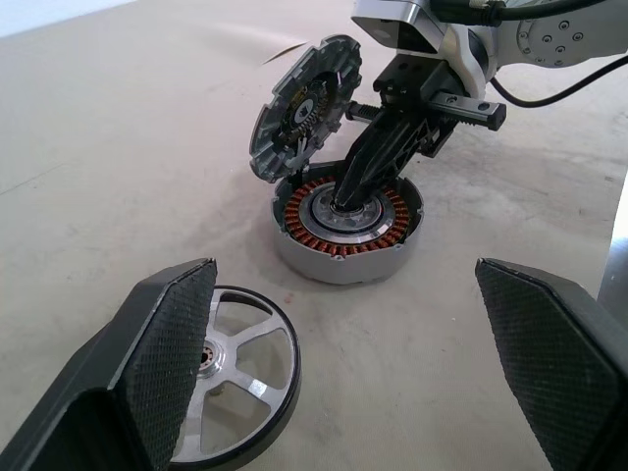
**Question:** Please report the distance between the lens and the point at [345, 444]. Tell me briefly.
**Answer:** The depth is 0.171 m.

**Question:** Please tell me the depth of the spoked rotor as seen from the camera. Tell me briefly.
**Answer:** It's about 0.187 m away.

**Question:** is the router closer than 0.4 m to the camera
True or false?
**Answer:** This image doesn't seem to have a router in it.

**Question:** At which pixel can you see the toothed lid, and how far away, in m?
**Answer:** [305, 106], 0.219 m

